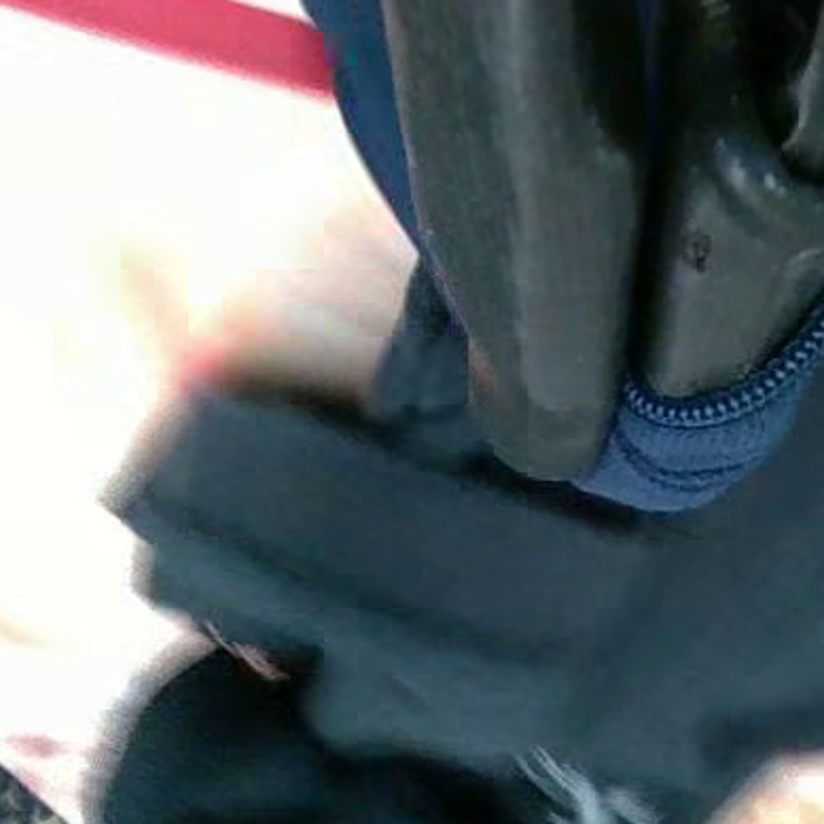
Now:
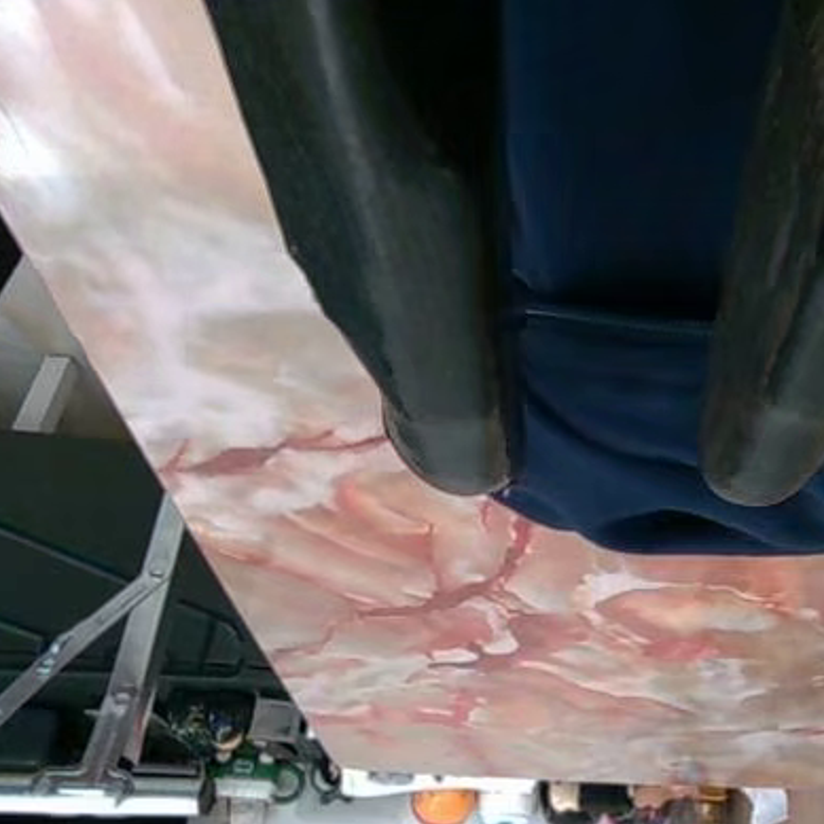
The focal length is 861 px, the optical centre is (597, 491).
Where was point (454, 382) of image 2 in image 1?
on the gripper
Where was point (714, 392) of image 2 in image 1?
on the gripper
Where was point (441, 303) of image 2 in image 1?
on the gripper
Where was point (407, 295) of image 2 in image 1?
on the gripper
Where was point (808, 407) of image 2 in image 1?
on the gripper
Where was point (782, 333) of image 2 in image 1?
on the gripper
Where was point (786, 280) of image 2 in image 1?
on the gripper
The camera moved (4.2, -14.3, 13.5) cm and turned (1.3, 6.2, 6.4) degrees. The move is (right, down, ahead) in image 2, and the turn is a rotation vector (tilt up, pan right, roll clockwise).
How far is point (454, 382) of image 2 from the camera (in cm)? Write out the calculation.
Match in image 1: it moves with the camera, so can't triangulate
Depth by eye ≈ 7.1 cm
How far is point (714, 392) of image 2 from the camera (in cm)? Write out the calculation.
Match in image 1: it moves with the camera, so can't triangulate
Depth by eye ≈ 9.7 cm
